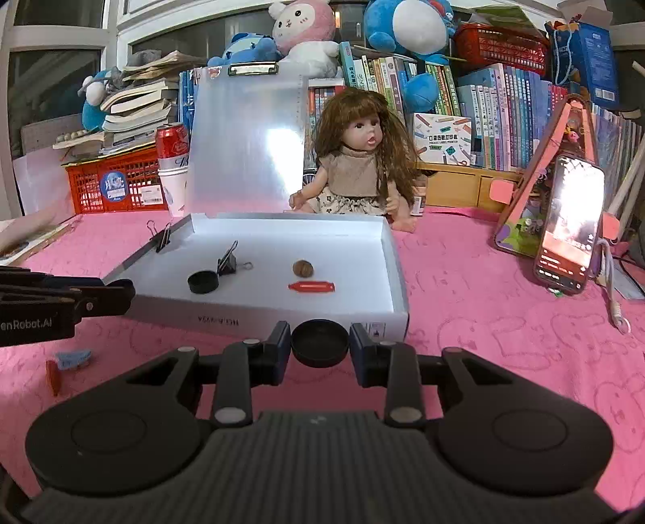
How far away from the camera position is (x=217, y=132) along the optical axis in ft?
1.680

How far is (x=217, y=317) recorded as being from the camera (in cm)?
23.1

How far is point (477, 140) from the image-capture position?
491 mm

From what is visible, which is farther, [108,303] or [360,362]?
[108,303]

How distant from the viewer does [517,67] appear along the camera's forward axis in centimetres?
43.4

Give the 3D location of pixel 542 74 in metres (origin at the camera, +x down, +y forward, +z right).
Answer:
(-0.399, 0.427, 0.488)

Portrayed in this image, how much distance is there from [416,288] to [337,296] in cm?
8.8

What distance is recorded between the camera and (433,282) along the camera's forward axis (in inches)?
12.52

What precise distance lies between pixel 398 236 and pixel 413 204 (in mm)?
87

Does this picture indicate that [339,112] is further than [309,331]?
Yes

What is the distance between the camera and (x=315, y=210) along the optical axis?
19.75 inches

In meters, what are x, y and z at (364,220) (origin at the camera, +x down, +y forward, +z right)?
(-0.051, 0.415, 0.064)

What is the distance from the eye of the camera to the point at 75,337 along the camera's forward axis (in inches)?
8.69

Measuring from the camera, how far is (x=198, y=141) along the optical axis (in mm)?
510

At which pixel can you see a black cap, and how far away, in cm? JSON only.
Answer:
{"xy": [321, 342], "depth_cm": 15.1}

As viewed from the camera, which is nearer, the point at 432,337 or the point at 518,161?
the point at 432,337

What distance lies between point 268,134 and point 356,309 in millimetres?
382

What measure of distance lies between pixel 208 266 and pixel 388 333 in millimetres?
230
